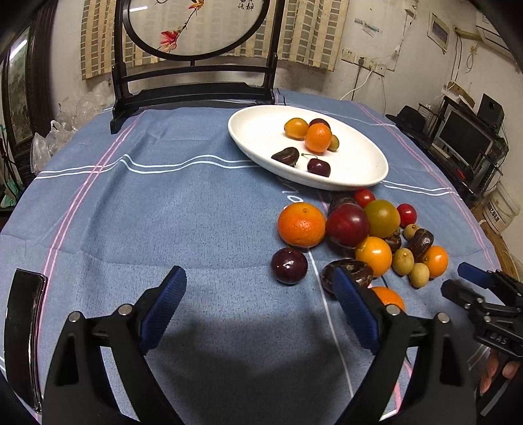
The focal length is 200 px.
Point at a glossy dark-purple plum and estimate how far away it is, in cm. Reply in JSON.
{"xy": [289, 265], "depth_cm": 14.2}
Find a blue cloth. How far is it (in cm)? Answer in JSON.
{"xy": [183, 203], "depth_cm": 19.7}
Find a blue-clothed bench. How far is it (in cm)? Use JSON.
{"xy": [163, 212], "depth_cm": 18.5}
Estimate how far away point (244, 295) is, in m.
0.143
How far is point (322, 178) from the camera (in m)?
0.195
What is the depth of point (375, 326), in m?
0.061
